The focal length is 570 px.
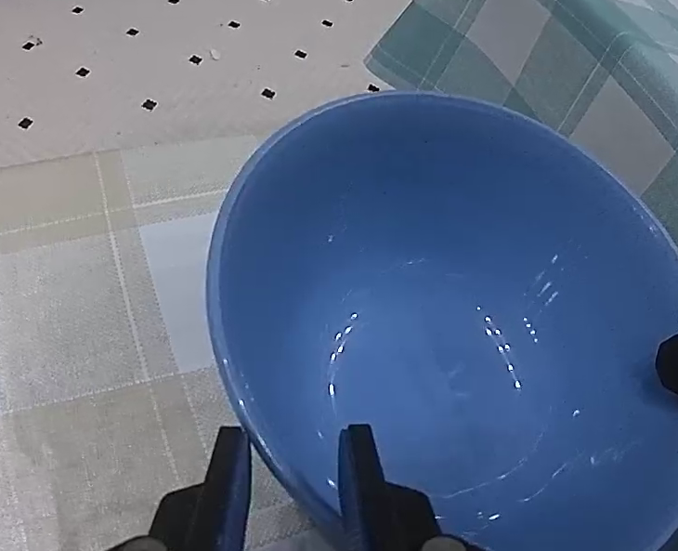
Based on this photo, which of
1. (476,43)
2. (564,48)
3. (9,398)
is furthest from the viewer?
(476,43)

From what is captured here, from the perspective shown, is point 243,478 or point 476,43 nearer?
point 243,478

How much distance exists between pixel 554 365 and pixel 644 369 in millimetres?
37

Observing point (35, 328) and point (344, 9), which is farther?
point (344, 9)

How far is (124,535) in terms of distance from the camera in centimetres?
17.0

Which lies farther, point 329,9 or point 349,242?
point 329,9

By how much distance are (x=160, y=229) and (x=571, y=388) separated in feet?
0.61

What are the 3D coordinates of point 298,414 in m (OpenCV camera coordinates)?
(-0.012, 0.043, 0.171)

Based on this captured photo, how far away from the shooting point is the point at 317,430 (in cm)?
17.9

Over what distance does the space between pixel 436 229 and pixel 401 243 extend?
1.5 centimetres

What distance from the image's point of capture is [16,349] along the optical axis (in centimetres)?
19.8

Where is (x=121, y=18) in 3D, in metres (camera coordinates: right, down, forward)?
(-0.401, -0.490, 0.941)

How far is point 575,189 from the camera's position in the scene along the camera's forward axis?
204 millimetres

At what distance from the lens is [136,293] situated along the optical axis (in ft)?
0.74

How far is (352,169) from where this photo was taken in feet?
0.64

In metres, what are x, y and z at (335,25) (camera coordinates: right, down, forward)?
(0.000, -0.506, 1.079)

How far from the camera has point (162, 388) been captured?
20.6 cm

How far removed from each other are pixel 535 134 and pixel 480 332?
0.08 metres

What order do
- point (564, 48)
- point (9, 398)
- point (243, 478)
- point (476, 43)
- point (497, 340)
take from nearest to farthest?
point (243, 478), point (9, 398), point (497, 340), point (564, 48), point (476, 43)

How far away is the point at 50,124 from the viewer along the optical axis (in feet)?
2.44

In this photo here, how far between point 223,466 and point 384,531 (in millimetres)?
34

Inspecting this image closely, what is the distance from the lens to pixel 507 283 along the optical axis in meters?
0.22
